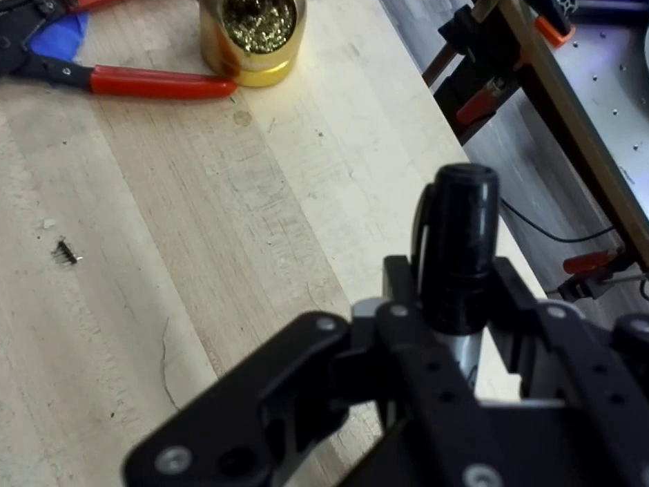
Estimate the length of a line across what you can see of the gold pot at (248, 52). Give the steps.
Physical size ~ 6.5 cm
Edges: (201, 37), (301, 37)
Size in the image = 301 - 201 = 100 px
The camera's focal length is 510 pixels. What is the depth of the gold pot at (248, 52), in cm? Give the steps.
Depth = focal length * physical size / size in the image = 510 * 6.5 / 100 = 33.1 cm
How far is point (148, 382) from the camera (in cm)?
28.9
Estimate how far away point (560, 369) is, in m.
0.10
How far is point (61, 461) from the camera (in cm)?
26.9
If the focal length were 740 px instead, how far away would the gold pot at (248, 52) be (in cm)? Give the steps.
Depth = focal length * physical size / size in the image = 740 * 6.5 / 100 = 48.1 cm
